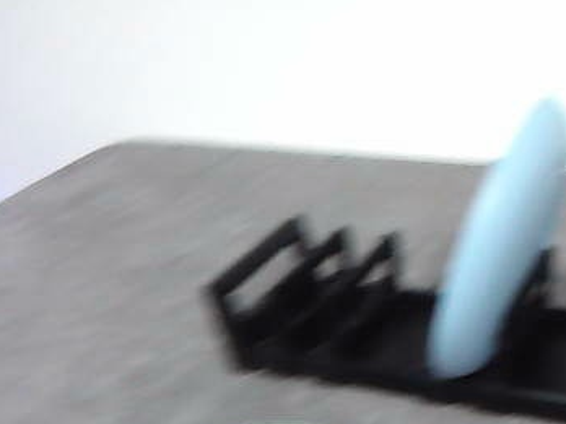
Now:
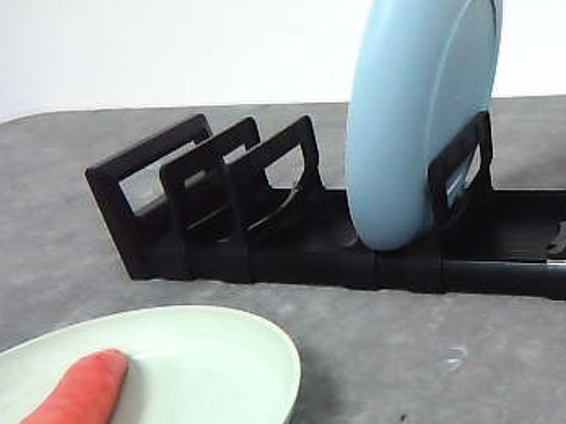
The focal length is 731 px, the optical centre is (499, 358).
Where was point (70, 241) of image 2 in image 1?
[175, 318]
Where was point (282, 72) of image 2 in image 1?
[353, 130]
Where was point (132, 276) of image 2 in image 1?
[234, 368]
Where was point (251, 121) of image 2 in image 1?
[339, 234]
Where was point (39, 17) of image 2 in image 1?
[129, 64]
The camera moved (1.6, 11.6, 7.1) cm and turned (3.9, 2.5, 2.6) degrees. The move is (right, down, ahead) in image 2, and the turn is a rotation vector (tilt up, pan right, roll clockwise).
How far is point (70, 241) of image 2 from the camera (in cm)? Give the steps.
Match in image 1: (175, 318)
Lens distortion: small
With the camera's turn undone = (175, 318) rotated by (-3.9, -2.5, -2.6) degrees = (136, 383)
Parallax in y = 383 - 241 = 142 px
Pixels from centre = 383 - 358 = 25 px
Depth = (focal length × move down - pixels from centre × move ahead) / parallax = (731 × 11.6 - 25 × 7.1) / 142 = (8479.6 - 177.5) / 142 = 8302.1 / 142 = 58.5 cm
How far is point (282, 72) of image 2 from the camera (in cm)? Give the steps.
Match in image 1: (353, 130)
Lens distortion: small
With the camera's turn undone = (353, 130) rotated by (-3.9, -2.5, -2.6) degrees = (313, 189)
Parallax in y = 189 - 72 = 117 px
Pixels from centre = 189 - 358 = -169 px
Depth = (focal length × move down - pixels from centre × move ahead) / parallax = (731 × 11.6 - (-169) × 7.1) / 117 = (8479.6 - (-1199.9)) / 117 = 9679.5 / 117 = 82.7 cm
